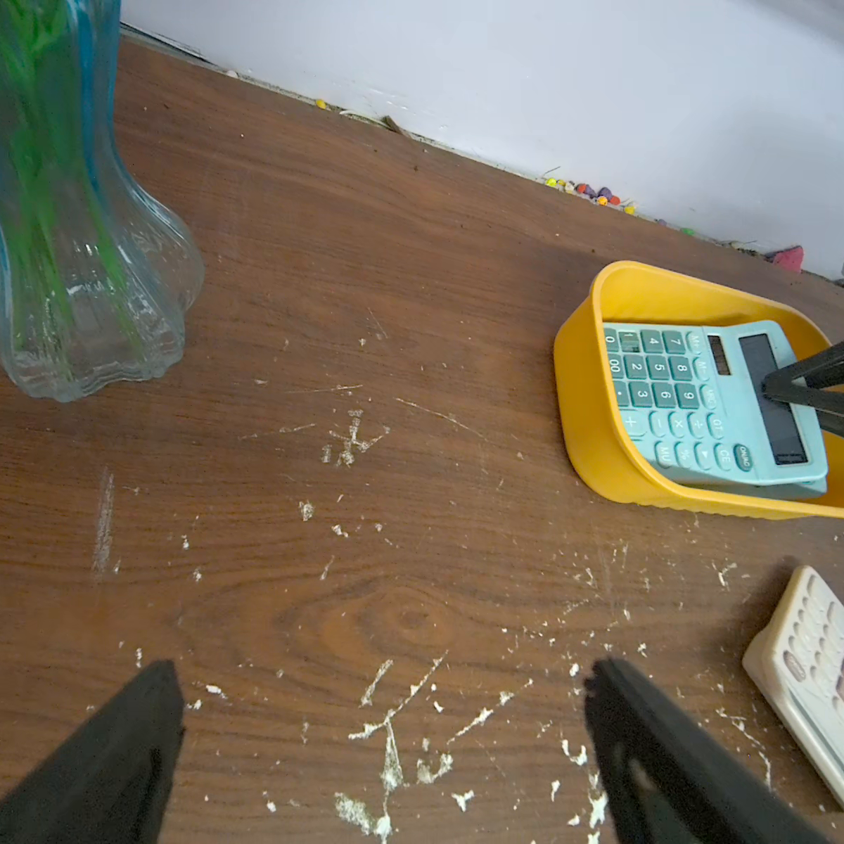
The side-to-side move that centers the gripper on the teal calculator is 9.3 in right.
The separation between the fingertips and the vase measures 7.5 in.
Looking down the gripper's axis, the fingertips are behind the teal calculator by 9.0 in.
